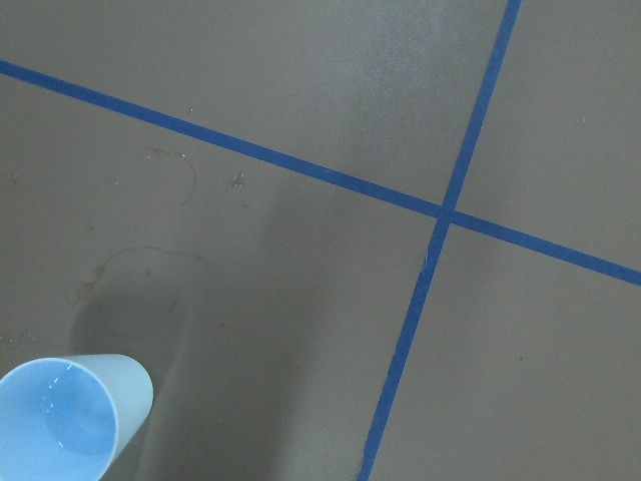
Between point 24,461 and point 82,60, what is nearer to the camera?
point 24,461

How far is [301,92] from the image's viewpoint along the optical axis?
34.9cm

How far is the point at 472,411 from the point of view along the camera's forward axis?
329 millimetres

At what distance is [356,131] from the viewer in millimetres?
346

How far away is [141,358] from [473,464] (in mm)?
248

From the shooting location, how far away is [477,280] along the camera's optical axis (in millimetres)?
337

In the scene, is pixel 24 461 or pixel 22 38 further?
pixel 22 38

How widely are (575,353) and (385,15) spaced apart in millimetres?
288

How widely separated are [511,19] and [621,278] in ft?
0.69

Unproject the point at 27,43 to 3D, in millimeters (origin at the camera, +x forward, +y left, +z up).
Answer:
(354, 226, 151)

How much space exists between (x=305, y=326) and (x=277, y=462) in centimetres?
9.7

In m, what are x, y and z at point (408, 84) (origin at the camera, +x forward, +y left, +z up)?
(0.349, -0.066, 0.116)

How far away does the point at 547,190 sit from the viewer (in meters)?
0.34

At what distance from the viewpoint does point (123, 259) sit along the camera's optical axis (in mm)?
339

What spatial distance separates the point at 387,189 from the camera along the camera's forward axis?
34.2 centimetres

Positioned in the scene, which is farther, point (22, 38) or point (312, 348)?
point (22, 38)

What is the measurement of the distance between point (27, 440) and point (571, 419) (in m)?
0.36

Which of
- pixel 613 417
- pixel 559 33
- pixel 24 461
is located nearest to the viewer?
pixel 24 461

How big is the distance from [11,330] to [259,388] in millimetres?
187

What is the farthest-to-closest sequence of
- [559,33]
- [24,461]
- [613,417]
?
[559,33] → [613,417] → [24,461]

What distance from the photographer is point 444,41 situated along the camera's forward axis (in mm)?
351

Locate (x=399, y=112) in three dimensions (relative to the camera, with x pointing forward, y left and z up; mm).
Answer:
(347, -59, 95)

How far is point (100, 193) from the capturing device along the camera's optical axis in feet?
1.13
